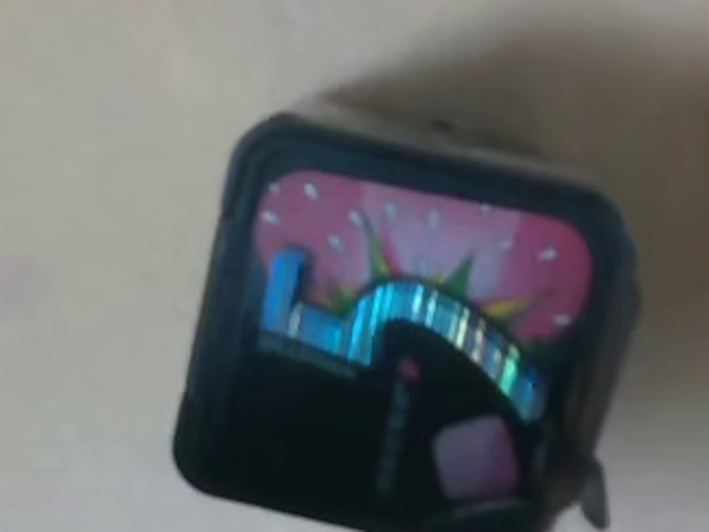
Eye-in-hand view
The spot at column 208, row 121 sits 0.21 meters from the camera.
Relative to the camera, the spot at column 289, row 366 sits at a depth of 0.16 meters.
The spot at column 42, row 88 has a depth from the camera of 0.21 meters.
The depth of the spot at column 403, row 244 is 0.16 meters.
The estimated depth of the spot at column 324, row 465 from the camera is 0.16 meters.
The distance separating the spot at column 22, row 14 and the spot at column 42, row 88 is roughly 0.01 meters.
